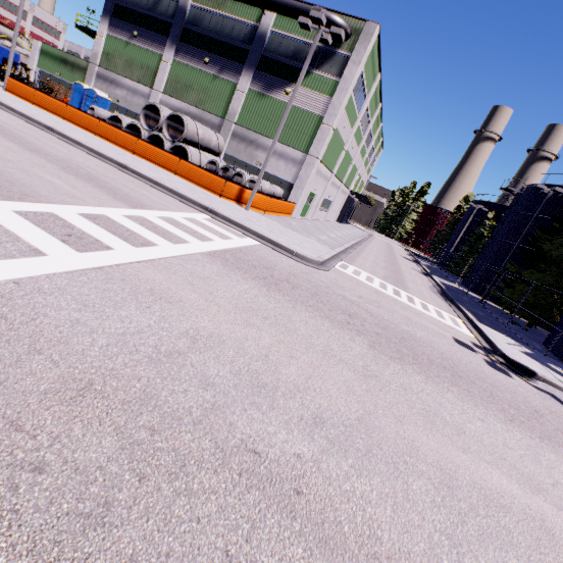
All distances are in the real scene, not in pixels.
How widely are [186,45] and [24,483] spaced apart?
33.8 metres

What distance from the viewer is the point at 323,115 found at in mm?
24834

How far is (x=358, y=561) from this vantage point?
297 cm

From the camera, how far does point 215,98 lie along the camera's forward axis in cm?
2717

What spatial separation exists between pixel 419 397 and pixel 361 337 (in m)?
2.01

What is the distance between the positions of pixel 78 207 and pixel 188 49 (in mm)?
26855

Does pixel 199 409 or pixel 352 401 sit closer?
pixel 199 409

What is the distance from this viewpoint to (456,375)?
28.1 feet

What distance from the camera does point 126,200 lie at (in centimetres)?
1041

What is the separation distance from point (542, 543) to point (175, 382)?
485 cm

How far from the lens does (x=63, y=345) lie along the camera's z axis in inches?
144

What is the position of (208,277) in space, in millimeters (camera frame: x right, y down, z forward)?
(-1659, -96, 7364)

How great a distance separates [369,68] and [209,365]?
3044 cm

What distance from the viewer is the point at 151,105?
73.3 feet

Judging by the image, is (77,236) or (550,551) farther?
(77,236)

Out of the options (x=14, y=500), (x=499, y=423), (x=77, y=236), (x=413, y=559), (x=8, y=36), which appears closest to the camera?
(x=14, y=500)

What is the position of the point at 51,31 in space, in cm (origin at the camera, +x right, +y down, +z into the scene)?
(-5539, -6036, 7384)

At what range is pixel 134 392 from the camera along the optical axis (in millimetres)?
3520

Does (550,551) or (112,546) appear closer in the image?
(112,546)

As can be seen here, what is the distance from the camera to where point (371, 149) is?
5048cm

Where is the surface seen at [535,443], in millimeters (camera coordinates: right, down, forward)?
(5095, 3219, 6885)

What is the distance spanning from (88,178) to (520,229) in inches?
1464

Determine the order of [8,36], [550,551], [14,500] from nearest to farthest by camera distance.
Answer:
[14,500], [550,551], [8,36]
